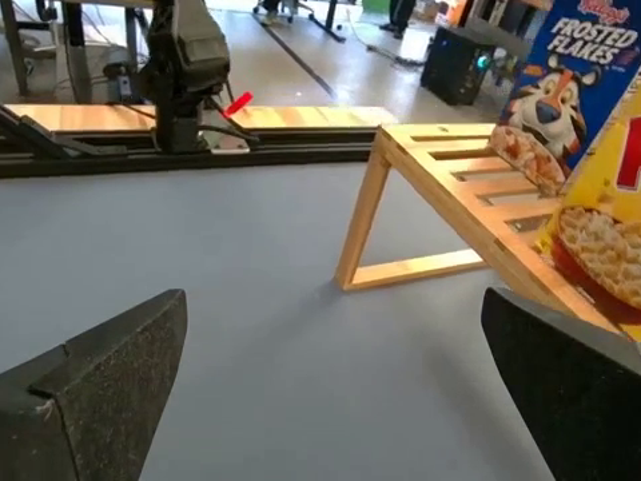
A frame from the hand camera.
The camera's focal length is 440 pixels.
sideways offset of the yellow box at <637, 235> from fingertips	right 132 millimetres
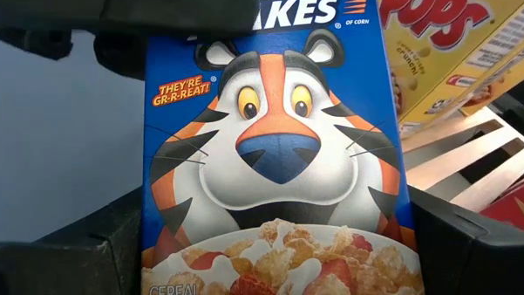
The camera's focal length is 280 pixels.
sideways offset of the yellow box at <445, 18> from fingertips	right 88 millimetres
